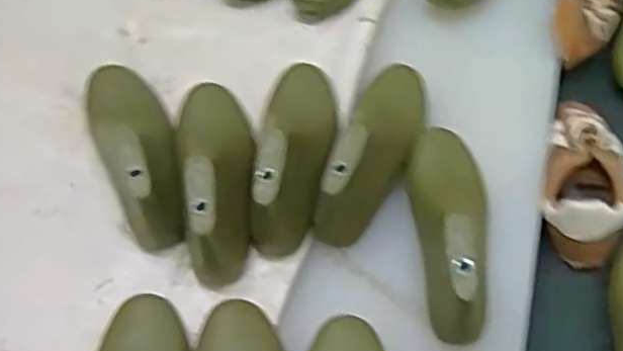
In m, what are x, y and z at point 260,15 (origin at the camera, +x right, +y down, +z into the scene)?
(-0.062, -0.209, 0.994)

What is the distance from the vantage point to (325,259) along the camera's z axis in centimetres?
72.0

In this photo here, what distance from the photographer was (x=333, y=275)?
708 millimetres

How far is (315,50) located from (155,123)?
246 mm

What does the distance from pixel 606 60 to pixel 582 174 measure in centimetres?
26.5

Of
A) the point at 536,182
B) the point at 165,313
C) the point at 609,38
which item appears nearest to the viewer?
the point at 165,313

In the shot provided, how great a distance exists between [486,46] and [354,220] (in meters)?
0.389

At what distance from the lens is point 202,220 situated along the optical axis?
0.670m

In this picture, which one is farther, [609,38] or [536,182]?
[609,38]

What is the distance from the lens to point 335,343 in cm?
61.1

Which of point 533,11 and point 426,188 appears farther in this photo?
point 533,11

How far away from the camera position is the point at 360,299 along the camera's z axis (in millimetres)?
685

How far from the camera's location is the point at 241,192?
2.440ft

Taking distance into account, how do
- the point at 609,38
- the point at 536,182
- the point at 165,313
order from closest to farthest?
the point at 165,313 < the point at 536,182 < the point at 609,38

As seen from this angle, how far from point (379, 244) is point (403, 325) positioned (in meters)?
0.097

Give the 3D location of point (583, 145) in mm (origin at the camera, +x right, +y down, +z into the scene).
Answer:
(306, -35, 775)

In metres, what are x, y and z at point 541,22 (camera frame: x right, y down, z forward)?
(0.327, -0.216, 1.000)

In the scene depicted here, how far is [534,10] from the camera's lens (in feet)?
3.300

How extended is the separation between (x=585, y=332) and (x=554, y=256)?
0.297 ft

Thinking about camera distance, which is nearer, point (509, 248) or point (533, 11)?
point (509, 248)

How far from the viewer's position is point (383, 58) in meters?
0.928

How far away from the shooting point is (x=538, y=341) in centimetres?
68.3

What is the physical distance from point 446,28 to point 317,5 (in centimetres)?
17.8
